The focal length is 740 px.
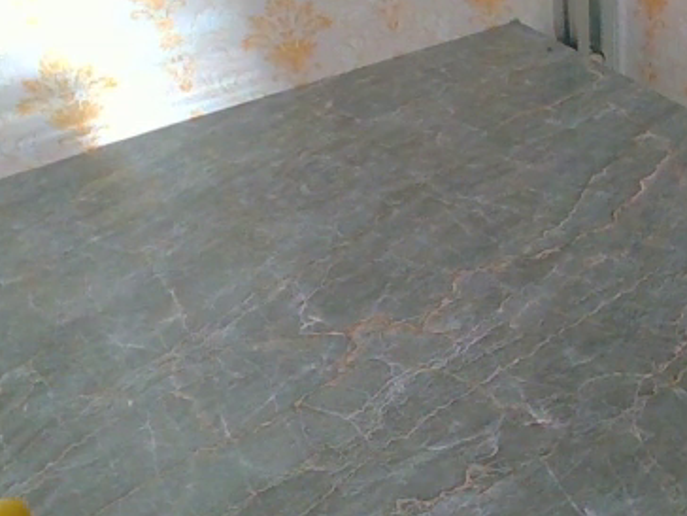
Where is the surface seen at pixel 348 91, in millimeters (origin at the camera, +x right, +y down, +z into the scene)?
(4, -107, 479)

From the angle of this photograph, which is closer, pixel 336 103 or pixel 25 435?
pixel 25 435

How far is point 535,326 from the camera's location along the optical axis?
264 mm

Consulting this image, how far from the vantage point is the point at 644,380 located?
231 mm

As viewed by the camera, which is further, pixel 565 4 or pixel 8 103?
pixel 565 4

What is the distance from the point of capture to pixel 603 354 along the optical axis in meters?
0.24

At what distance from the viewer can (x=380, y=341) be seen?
10.86 inches

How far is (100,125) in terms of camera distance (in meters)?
0.48

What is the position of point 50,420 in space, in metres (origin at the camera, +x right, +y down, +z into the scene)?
(-0.107, 0.060, 0.280)

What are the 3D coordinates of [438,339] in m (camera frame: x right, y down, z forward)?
(0.035, 0.030, 0.269)

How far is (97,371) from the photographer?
0.30 metres

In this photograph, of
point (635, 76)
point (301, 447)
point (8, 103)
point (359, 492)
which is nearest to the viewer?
point (359, 492)

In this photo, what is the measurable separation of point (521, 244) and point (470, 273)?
0.089 ft

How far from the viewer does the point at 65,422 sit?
279mm

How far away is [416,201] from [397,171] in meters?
0.03

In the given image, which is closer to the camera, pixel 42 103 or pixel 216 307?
pixel 216 307

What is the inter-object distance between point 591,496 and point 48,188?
0.36 m

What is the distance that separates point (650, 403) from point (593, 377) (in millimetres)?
21

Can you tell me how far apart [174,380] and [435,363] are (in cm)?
9.9

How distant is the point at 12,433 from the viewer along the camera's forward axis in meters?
0.28

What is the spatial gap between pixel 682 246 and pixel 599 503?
126 millimetres

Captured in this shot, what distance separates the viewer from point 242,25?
0.48 metres

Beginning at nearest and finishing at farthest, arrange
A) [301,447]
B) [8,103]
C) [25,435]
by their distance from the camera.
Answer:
[301,447], [25,435], [8,103]
